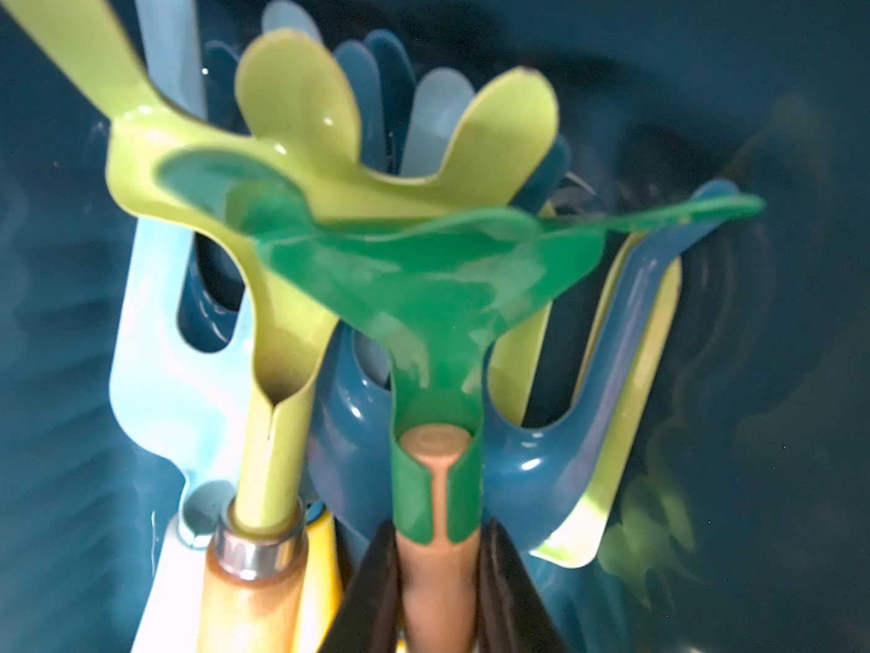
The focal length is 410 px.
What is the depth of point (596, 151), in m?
0.085
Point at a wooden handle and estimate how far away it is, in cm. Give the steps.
Location: (437, 565)
Endpoints: (398, 551), (478, 551)
Apparent size = 478 − 398 = 80 px
True size ≈ 1.5 cm
Depth = focal length × true size / apparent size = 410 × 1.5 / 80 = 7.7 cm
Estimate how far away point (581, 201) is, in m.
0.091
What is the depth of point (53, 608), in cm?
13.4
